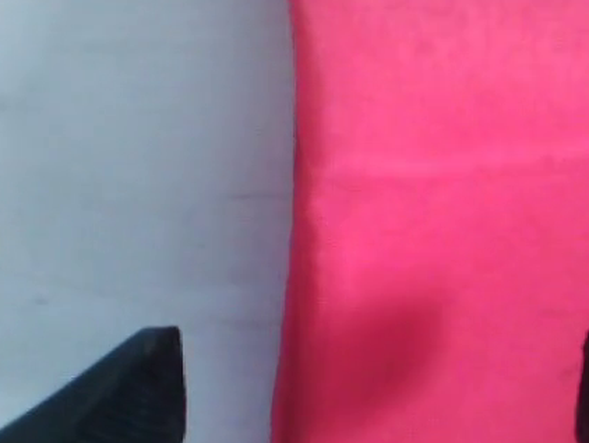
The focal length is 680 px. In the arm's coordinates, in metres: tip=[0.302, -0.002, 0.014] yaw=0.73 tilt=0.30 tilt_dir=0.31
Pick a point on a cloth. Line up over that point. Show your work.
Cloth: at (565, 171)
Where the gripper would land: (360, 305)
Error right in the image ≈ 0.043 m
Error up in the image ≈ 0.024 m
Image right, in the arm's axes = (cos(yaw), sin(yaw)) = (cos(0.73), sin(0.73)) = (0.745, 0.667)
Image up, in the arm's axes = (-sin(yaw), cos(yaw)) = (-0.667, 0.745)
Move = error right × image right + error up × image up = 0.043 × (0.745, 0.667) + 0.024 × (-0.667, 0.745) = (0.016, 0.047) m
Target = tip + move = (0.302, -0.002) + (0.016, 0.047) = (0.318, 0.045) m
Length of the move = √(0.016² + 0.047²) = 0.050 m
Lined up already (within 0.02 m)? 0.050 ≥ 0.02, so no
